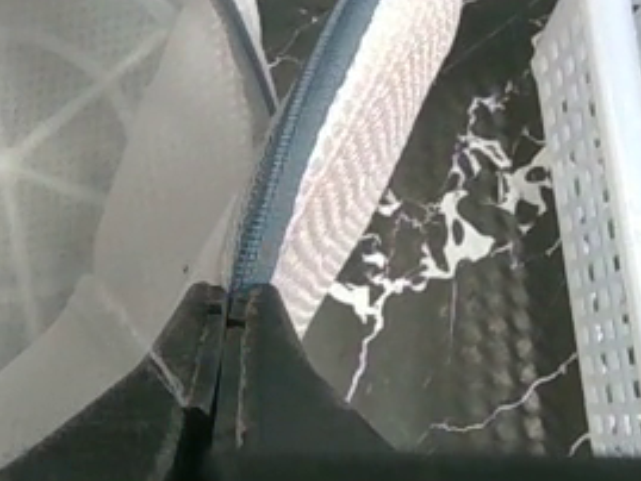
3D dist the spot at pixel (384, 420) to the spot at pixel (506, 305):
2.6 in.
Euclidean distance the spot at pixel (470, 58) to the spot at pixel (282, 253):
11.0 in.
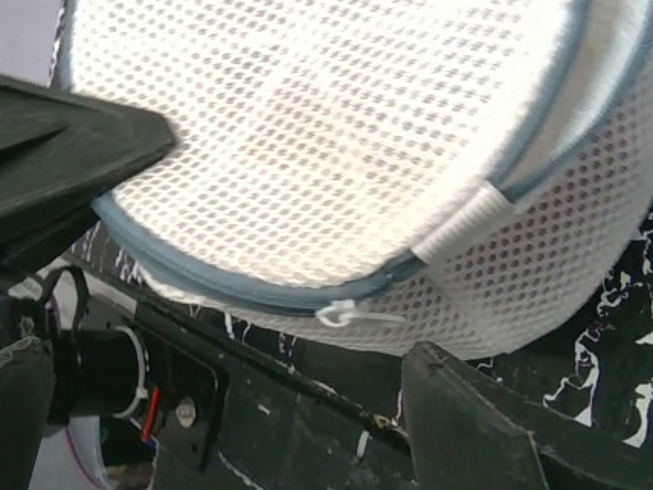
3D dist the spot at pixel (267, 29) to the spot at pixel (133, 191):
2.5 in.
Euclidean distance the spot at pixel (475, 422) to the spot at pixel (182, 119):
5.5 in.
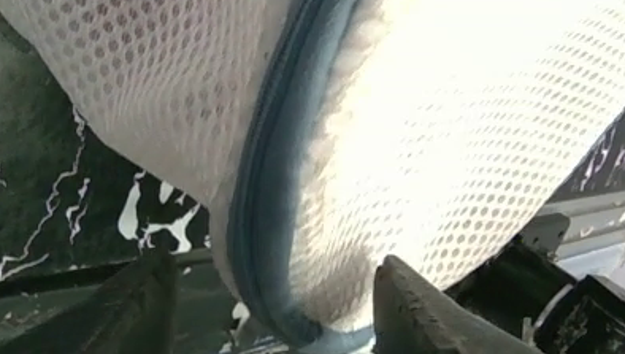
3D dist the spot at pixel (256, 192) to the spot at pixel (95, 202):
6.2 in.
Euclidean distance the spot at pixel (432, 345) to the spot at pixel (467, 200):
3.1 in.
